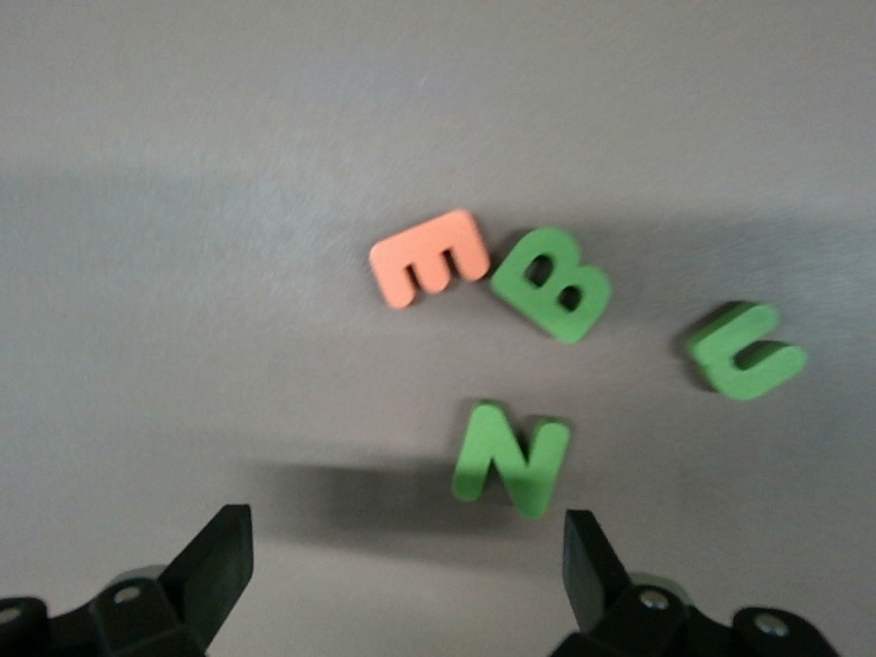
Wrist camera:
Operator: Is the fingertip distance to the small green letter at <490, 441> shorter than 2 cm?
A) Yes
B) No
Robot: B)
